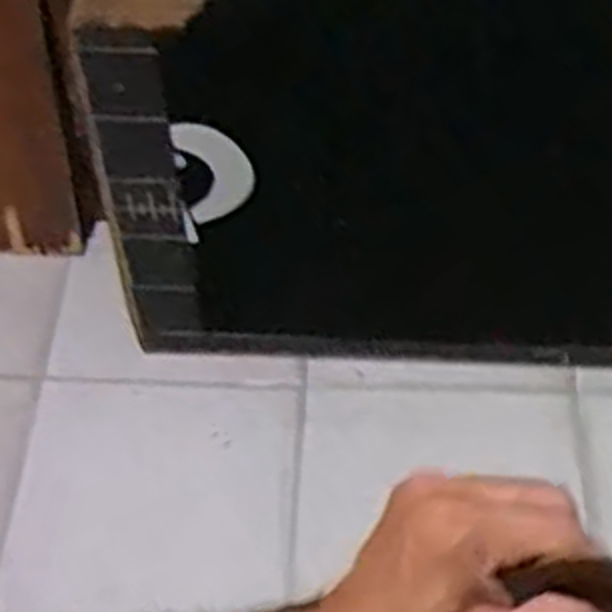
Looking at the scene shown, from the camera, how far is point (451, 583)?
0.395 m

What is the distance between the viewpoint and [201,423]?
67.99 inches

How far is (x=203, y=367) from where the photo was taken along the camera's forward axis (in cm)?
172.1

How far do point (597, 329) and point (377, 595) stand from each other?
4.295 feet

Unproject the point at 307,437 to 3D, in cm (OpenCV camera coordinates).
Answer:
(0.2, 20.1, 171.2)

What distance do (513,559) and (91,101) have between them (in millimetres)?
1161

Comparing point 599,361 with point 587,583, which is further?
point 599,361

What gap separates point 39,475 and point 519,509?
141.8cm

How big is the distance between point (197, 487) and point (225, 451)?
0.090 meters

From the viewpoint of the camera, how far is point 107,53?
1.370m

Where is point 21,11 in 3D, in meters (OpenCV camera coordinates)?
(-0.430, -0.445, 1.701)

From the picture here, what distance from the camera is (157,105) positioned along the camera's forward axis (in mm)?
1439

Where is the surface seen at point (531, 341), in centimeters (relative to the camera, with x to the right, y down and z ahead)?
(34.0, 5.3, 168.5)

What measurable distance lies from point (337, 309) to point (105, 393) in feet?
1.245

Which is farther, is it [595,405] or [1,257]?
[1,257]

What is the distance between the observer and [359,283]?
1.661 meters

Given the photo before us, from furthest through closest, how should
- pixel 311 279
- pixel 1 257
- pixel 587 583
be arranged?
pixel 1 257
pixel 311 279
pixel 587 583

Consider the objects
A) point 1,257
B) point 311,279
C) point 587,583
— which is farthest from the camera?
point 1,257

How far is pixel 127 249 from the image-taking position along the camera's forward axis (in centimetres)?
159.4

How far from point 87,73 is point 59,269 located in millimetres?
462

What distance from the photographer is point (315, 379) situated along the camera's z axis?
67.16 inches

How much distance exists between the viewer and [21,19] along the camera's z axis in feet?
5.631
